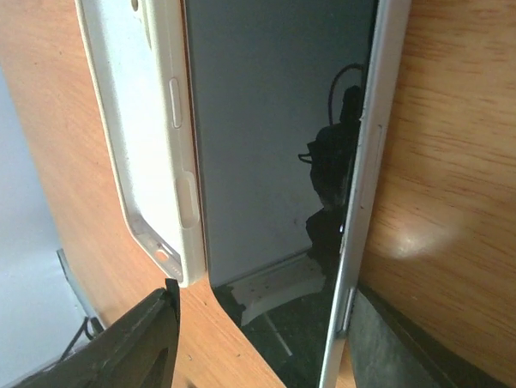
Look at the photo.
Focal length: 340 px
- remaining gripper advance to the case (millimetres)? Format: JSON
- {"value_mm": 90}
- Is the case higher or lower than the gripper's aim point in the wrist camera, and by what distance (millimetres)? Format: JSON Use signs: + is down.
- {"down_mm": -34}
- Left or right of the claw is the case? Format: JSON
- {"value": "left"}
